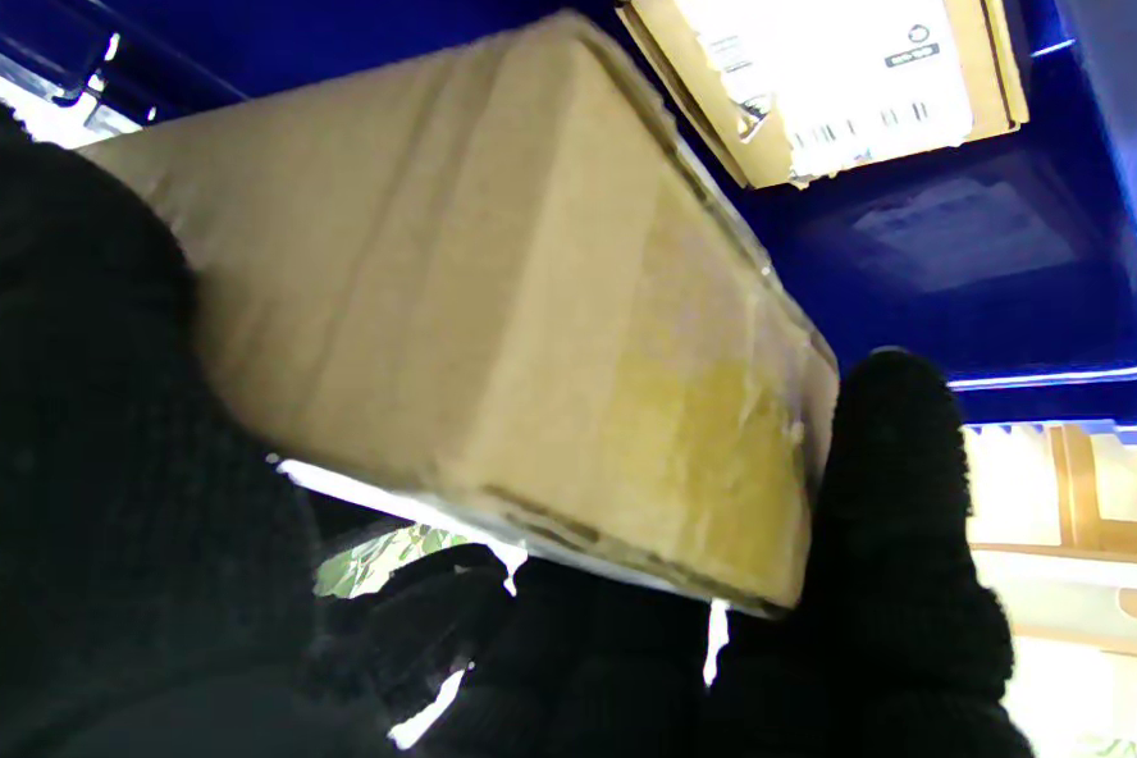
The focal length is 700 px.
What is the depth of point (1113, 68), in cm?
10.1
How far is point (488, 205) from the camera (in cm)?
6.3
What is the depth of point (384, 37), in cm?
20.5
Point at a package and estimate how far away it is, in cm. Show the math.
Pixel: (817, 19)
Endpoints: (652, 64), (1003, 0)
Size in pixels = sqrt((1003 - 652)**2 + (64 - 0)**2) = 357 px
Real size ~ 11.2 cm
Depth = focal length * real size / size in pixels = 700 * 11.2 / 357 = 22.0 cm
